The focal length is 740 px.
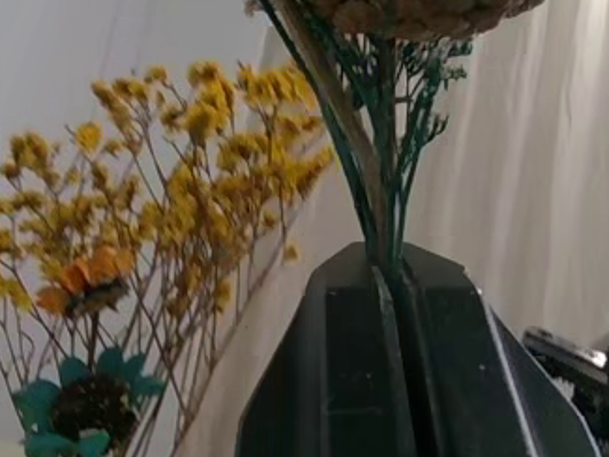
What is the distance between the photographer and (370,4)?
0.292 ft

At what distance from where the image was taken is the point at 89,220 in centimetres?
29.2

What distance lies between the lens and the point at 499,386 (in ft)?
0.220

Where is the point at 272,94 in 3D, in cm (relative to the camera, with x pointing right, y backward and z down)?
(-1.2, -27.8, -5.0)

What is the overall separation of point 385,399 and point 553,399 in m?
0.016

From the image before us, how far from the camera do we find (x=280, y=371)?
0.236 feet

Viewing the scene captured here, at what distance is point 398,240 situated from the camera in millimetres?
92

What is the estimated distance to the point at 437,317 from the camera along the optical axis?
0.244 ft

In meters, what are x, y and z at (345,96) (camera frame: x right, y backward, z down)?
(0.005, -0.092, -0.016)

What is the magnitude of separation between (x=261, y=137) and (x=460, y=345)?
0.710ft

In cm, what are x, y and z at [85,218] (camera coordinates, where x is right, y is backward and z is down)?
(-8.7, -29.3, -0.4)

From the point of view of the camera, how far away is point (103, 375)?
26.0cm

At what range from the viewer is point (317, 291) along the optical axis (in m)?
0.082

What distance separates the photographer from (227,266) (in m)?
0.278

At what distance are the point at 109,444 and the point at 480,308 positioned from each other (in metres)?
0.201

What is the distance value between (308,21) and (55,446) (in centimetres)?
20.0
